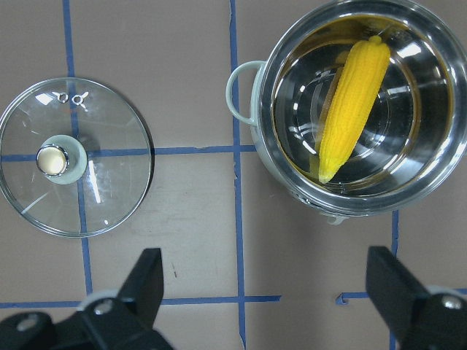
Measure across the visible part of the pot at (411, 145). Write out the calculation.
Actual size ~ 23.3 cm
Opposite edges: (298, 21), (430, 192)
Size in pixels = sqrt((430 - 298)**2 + (192 - 21)**2) = 216 px
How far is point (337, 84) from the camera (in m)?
0.442
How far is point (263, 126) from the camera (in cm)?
36.6
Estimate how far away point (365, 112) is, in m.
0.395
